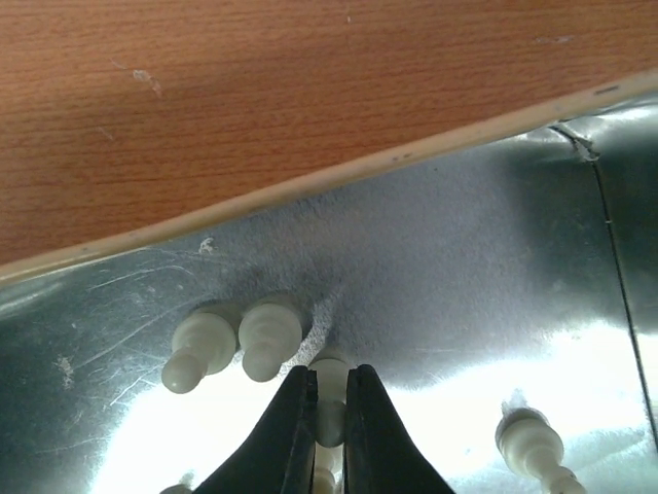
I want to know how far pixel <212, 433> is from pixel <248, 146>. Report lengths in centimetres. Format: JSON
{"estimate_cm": 8}

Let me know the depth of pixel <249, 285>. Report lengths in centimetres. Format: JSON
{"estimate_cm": 10}

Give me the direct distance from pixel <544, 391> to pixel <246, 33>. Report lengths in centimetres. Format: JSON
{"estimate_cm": 12}

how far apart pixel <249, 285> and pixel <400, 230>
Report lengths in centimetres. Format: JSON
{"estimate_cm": 4}

